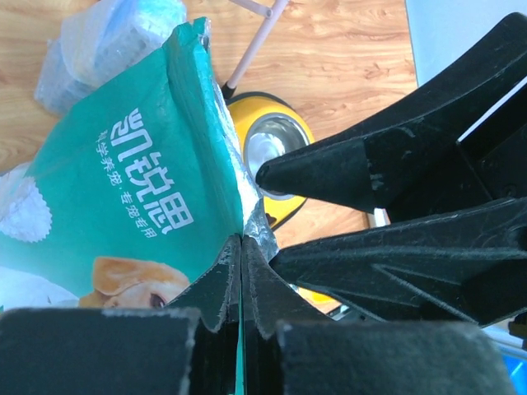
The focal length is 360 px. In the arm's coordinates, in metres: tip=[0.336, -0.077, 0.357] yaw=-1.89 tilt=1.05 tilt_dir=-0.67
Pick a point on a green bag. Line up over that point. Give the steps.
Green bag: at (115, 214)
Going straight down, the gripper lands at: (211, 239)
Error right in the image ≈ -0.039 m
Error up in the image ≈ 0.011 m
Image right, in the arm's axes = (cos(yaw), sin(yaw)) = (cos(-1.89), sin(-1.89)) = (-0.314, -0.949)
Image up, in the arm's axes = (-sin(yaw), cos(yaw)) = (0.949, -0.314)
Move = error right * image right + error up * image up = -0.039 * (-0.314, -0.949) + 0.011 * (0.949, -0.314) = (0.023, 0.034) m
Goal = tip + move = (0.336, -0.077) + (0.023, 0.034) = (0.359, -0.043) m
Distance to move = sqrt(0.023^2 + 0.034^2) = 0.041 m
Already lined up (within 0.02 m)? 0.041 >= 0.02, so no
